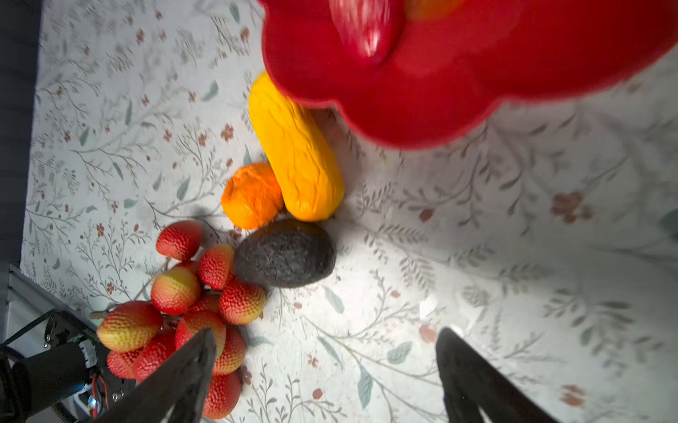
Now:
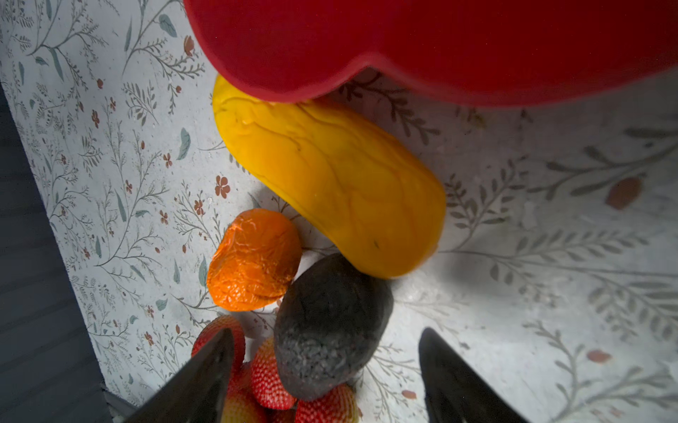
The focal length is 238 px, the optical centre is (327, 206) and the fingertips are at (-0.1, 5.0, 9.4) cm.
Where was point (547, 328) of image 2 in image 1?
[379, 275]
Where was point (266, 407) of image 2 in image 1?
[205, 281]
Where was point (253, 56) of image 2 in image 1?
[286, 72]
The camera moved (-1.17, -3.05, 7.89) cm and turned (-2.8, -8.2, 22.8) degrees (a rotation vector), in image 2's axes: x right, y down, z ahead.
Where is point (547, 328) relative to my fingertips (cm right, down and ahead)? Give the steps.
In image 1: (379, 275)
Lens distortion: small
Without the rotation = (379, 275) rotated by (2.8, 8.2, -22.8) degrees = (436, 233)
Disparity in x = 436 - 547 = -111 px
Pixels from centre = 436 - 327 = 109 px
Depth = (focal length × move right - pixels from centre × move ahead) / disparity = (238 × (-1.17) - 109 × 7.89) / (-111) = (-278.46 - 860.01) / (-111) = -1138.47 / (-111) = 10.3 cm
Right of the camera ≈ 9.6 cm
Down from the camera ≈ 5.0 cm
Offset = (right, down, depth) - fingertips = (9.6, 5.0, 10.3) - (-0.1, 5.0, 9.4) = (9.7, 0.0, 0.9) cm
If I closed now, would that point be between the fingertips? no
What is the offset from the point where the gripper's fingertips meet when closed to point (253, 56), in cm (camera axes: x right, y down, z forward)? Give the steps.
In image 1: (286, 72)
Lens distortion: small, but non-square pixels can throw off triangulation
Depth ≈ 8.8 cm
Right of the camera ≈ -2.8 cm
Down from the camera ≈ -5.2 cm
Offset = (right, down, depth) - fingertips = (-2.8, -5.2, 8.8) - (-0.1, 5.0, 9.4) = (-2.7, -10.2, -0.6) cm
If I closed now, would that point be between the fingertips? no
